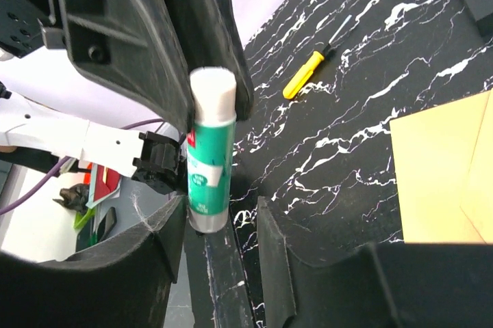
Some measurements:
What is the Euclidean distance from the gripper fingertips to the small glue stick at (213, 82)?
about 67 mm
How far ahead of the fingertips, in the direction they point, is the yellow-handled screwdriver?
about 321 mm
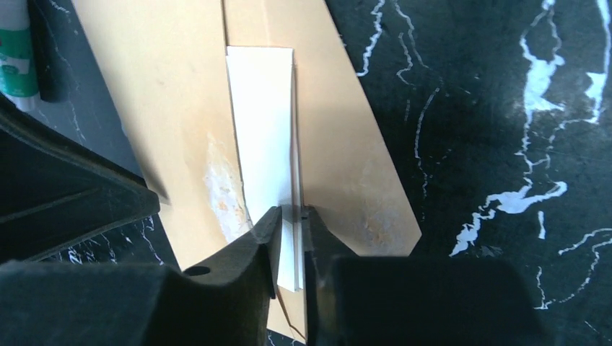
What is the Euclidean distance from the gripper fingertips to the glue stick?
about 189 mm
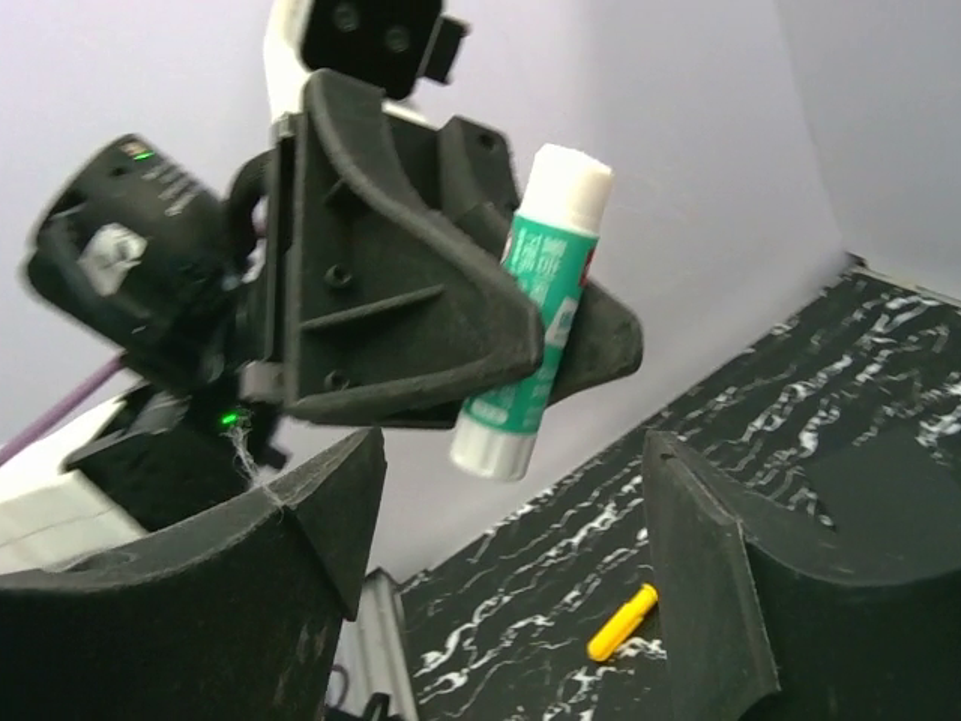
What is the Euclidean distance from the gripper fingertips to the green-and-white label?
about 44 mm
